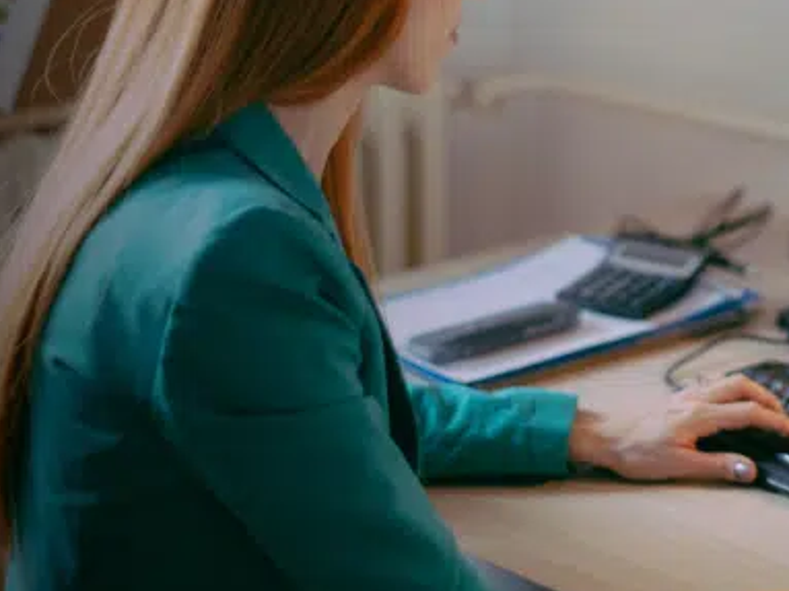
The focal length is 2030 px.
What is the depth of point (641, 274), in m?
1.97
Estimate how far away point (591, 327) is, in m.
1.93
